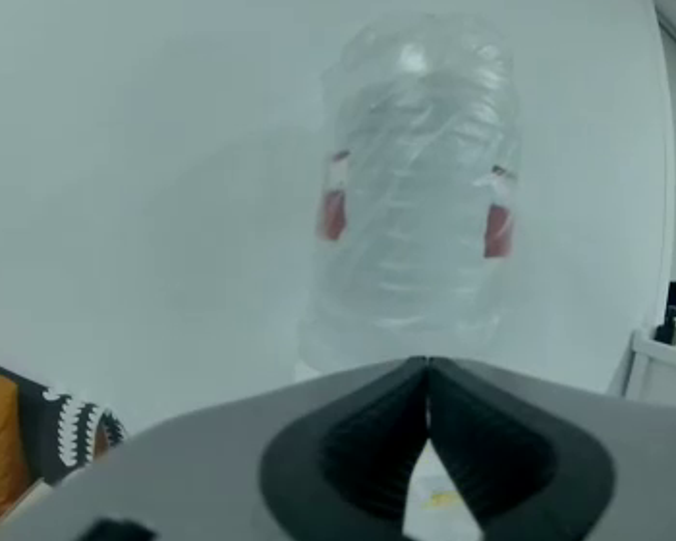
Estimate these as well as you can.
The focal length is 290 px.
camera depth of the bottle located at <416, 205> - 11 in
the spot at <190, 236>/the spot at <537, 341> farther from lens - The spot at <537, 341>
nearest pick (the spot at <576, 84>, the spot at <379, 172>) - The spot at <379, 172>
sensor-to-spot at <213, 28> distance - 18 in
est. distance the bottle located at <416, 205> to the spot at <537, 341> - 23 in
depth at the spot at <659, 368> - 22 in
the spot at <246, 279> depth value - 21 in
